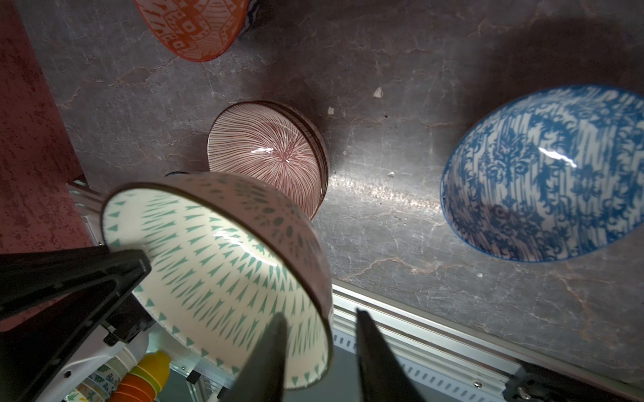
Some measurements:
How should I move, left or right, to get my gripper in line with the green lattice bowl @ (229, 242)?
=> left
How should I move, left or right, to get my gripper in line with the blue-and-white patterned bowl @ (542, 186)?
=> right
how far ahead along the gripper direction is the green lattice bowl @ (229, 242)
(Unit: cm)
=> 5.9 cm
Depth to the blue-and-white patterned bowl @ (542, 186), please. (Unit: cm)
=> 18.6 cm
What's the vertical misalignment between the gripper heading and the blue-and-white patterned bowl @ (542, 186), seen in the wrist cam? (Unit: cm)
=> up by 1.2 cm
